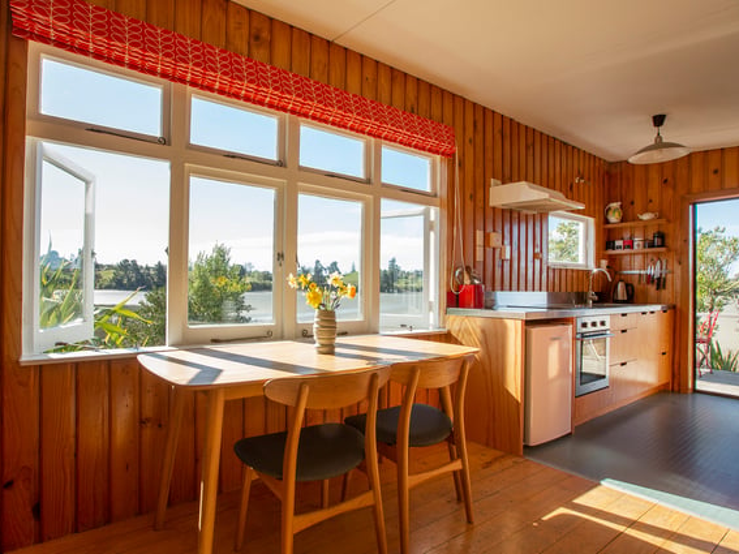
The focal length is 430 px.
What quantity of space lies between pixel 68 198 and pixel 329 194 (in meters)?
1.40

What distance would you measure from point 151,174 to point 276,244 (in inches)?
29.3

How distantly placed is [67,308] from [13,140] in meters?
0.74

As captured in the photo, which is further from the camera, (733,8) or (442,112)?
(442,112)

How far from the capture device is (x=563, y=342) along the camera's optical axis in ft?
10.0

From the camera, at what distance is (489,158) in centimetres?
369

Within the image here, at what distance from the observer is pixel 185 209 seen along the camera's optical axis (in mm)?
2203

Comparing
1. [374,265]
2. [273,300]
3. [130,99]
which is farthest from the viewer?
[374,265]

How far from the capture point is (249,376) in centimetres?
153

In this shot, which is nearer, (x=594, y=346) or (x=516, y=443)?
(x=516, y=443)

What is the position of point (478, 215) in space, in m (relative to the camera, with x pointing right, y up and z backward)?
(0.90, 0.50, -3.58)

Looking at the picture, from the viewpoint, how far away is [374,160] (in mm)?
2964

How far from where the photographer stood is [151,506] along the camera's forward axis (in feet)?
6.61

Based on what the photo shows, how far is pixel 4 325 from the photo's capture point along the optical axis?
170 cm

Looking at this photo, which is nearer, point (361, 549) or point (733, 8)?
point (361, 549)

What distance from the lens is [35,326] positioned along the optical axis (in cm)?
184

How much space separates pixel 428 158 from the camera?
334cm

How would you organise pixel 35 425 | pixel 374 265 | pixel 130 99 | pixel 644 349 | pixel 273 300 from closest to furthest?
pixel 35 425
pixel 130 99
pixel 273 300
pixel 374 265
pixel 644 349

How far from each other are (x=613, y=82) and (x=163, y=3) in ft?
9.91

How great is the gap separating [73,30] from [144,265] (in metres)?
1.03

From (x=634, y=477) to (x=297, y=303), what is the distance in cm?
216

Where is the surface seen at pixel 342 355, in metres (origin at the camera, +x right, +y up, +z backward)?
(-0.13, -0.36, -2.02)

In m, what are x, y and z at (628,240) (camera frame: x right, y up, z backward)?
(2.99, 0.42, -5.06)
